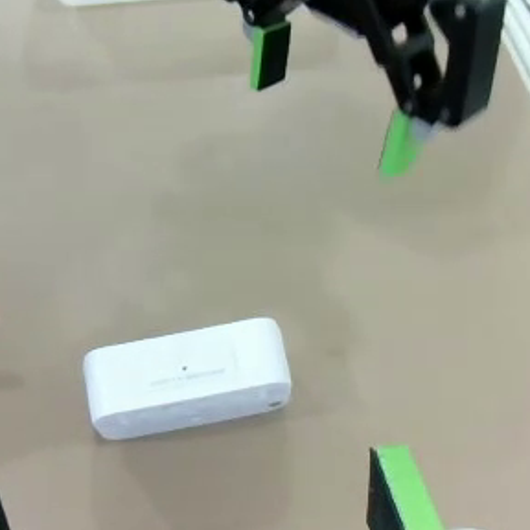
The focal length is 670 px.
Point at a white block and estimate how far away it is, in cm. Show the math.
Pixel: (190, 376)
Edges: (88, 399), (288, 360)
Span in the image = √((288 - 88)² + (399 - 360)²) = 204 px
Actual span ≈ 13.3 cm
Depth = focal length × actual span / span in the image = 670 × 13.3 / 204 = 43.7 cm
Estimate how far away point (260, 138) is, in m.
0.61
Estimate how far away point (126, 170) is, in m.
0.60
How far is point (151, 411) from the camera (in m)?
0.43
